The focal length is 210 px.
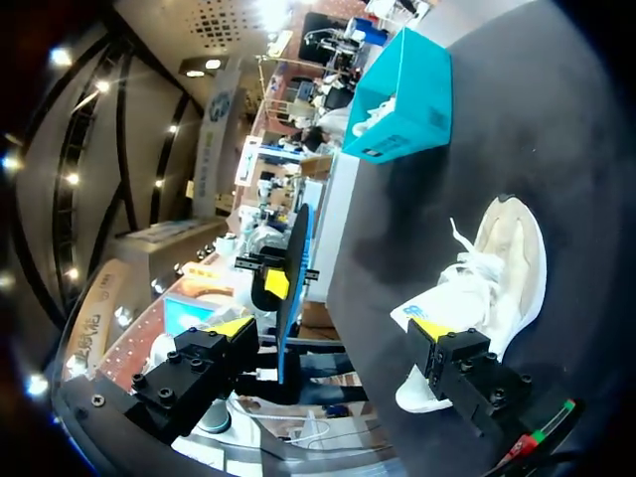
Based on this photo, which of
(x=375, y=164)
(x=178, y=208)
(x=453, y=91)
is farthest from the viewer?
(x=178, y=208)

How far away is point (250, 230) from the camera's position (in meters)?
1.560

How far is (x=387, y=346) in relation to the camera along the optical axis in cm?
44.4

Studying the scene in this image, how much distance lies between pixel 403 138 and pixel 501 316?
1.315 feet

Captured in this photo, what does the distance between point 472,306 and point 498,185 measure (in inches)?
8.13

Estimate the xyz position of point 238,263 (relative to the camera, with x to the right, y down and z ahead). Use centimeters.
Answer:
(-13.8, 2.9, 28.8)

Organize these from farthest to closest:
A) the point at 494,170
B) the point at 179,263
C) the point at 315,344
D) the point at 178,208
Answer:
the point at 178,208 → the point at 179,263 → the point at 315,344 → the point at 494,170

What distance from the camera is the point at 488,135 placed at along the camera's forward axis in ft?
0.802

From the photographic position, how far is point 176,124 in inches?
177.36

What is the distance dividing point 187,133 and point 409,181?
779.0cm

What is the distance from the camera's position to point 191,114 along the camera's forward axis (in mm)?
4877

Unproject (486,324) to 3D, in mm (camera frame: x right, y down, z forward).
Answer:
(147, 76, 149)

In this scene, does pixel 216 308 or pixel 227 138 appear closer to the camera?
pixel 216 308

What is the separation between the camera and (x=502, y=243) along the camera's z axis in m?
0.170

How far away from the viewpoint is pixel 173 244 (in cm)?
457.5

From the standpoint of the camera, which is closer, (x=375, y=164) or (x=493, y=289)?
(x=493, y=289)

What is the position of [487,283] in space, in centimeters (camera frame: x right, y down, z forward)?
(14.8, 3.8, 15.7)

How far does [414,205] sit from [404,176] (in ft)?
0.345

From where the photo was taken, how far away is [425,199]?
16.35 inches

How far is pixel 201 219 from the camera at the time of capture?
6.525 metres

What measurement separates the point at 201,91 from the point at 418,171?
7.502 meters

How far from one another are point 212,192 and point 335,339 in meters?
6.568

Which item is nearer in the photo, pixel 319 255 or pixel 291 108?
pixel 319 255
